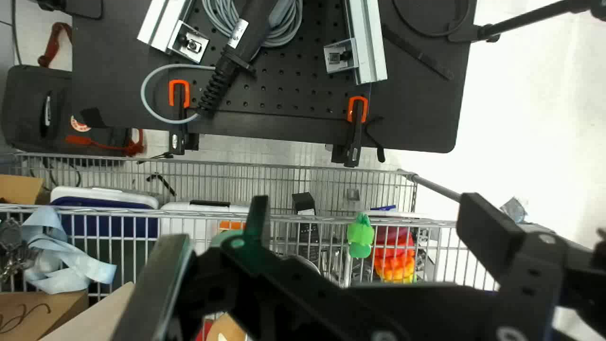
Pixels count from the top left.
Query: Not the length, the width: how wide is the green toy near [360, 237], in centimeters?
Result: 4.6
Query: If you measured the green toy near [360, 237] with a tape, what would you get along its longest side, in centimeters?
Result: 8.0
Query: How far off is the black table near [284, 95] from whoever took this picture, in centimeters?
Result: 54.1
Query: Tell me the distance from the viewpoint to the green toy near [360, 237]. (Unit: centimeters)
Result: 58.9
